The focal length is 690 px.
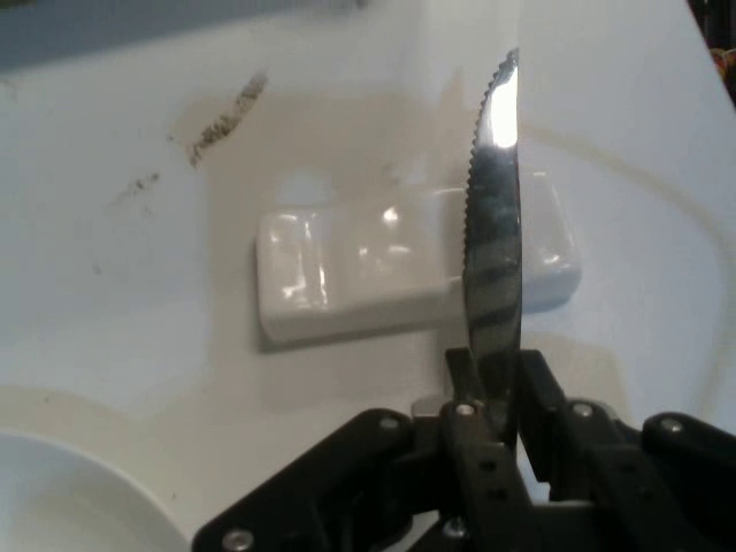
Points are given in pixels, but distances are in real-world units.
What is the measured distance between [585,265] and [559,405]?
110mm

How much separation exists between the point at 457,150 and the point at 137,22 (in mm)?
142

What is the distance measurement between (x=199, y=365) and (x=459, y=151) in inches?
4.83

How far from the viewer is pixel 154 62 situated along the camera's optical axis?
281 millimetres

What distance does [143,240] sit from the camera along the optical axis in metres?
0.25

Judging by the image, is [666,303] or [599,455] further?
[666,303]

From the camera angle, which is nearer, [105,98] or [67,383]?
[67,383]

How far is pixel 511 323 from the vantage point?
17.9 centimetres

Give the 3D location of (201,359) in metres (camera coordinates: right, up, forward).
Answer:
(-0.057, -0.029, 0.237)

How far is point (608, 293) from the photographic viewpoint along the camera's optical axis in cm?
24.1

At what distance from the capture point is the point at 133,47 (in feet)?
0.93

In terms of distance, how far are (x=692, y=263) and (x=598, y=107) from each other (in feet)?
0.23

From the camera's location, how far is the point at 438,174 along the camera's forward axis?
25.9 cm

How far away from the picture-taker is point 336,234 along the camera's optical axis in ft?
0.77

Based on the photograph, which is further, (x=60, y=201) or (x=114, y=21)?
(x=114, y=21)

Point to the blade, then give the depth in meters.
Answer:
[496,230], 0.178 meters

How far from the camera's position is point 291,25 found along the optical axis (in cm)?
28.5

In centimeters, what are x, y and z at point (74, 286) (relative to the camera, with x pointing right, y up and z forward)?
(-10.4, -0.4, 24.8)
